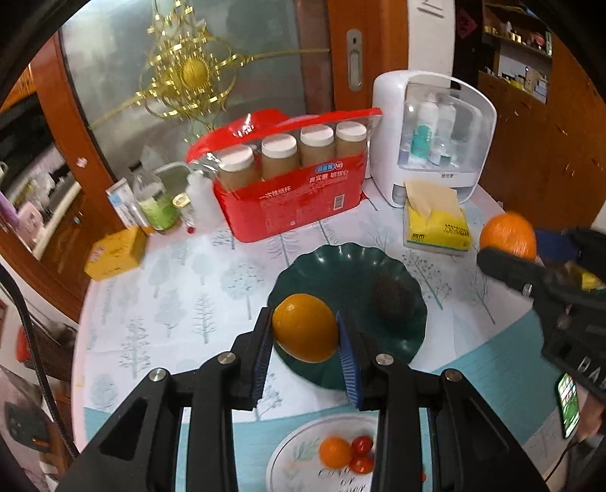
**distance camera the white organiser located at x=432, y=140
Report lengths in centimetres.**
around 39.7 cm

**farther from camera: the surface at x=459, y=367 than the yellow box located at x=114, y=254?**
no

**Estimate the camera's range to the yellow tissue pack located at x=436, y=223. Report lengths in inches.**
around 14.4 in

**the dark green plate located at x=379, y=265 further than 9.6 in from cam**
yes

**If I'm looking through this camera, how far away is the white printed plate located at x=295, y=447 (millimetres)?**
around 232 mm

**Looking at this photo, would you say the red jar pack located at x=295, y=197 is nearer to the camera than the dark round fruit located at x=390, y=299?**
no

